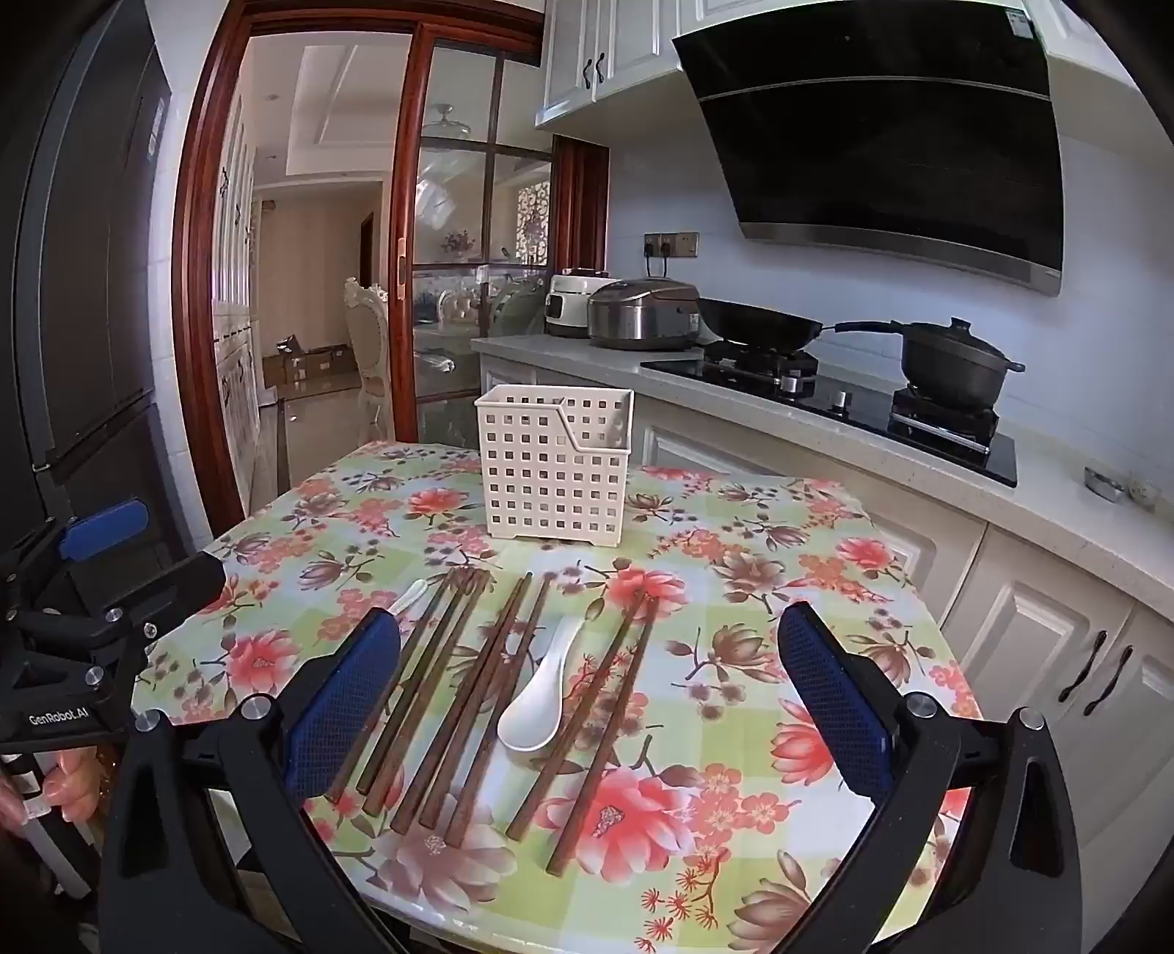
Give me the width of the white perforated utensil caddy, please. Around 143 mm.
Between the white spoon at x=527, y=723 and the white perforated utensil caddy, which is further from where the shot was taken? The white perforated utensil caddy.
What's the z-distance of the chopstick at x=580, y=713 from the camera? Around 273 mm.
